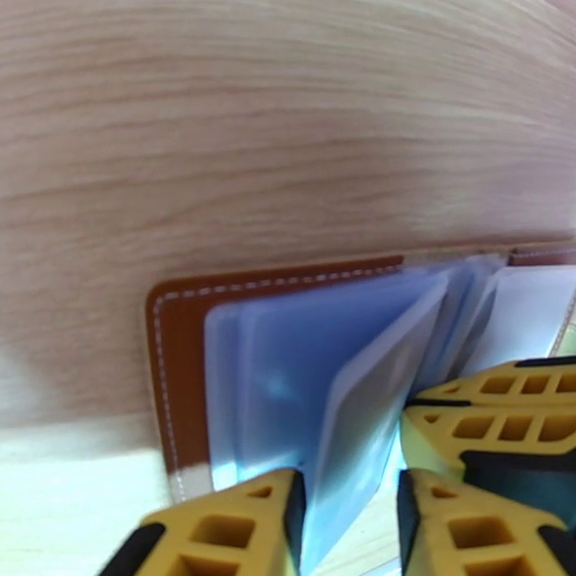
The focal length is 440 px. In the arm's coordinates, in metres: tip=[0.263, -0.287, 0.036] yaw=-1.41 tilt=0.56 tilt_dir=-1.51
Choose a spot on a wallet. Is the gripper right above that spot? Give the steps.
Wallet: at (293, 367)
Going straight down, the gripper lands at: (328, 452)
Error right in the image: about -0.002 m
Error up in the image: about 0.021 m
Image right, in the arm's axes = (cos(yaw), sin(yaw)) = (cos(-1.41), sin(-1.41)) = (0.160, -0.987)
Image up, in the arm's axes = (-sin(yaw), cos(yaw)) = (0.987, 0.160)
Move = error right * image right + error up * image up = -0.002 * (0.160, -0.987) + 0.021 * (0.987, 0.160) = (0.020, 0.005) m
Target = tip + move = (0.263, -0.287) + (0.020, 0.005) = (0.283, -0.282) m
Distance to move = sqrt(0.020^2 + 0.005^2) = 0.021 m
Lined up (within 0.02 m)? 0.021 >= 0.02, so no
